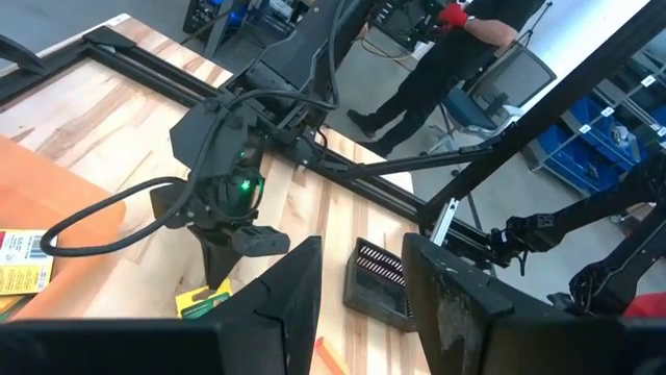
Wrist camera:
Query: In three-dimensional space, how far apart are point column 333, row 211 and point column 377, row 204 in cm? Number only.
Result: 13.0
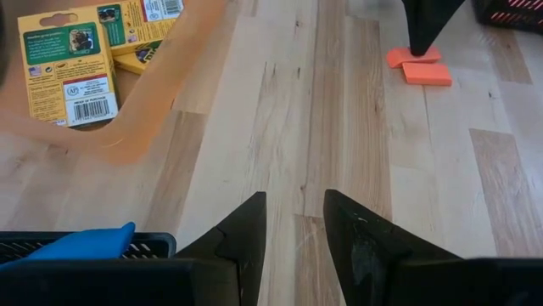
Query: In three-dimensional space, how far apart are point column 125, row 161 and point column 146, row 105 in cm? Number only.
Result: 5.3
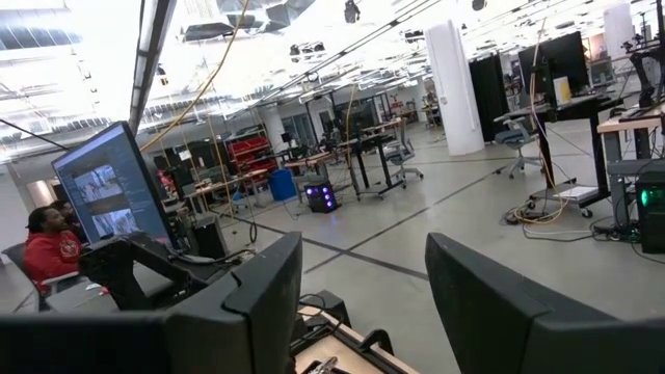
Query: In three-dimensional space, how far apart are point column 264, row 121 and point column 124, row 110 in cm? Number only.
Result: 199.8
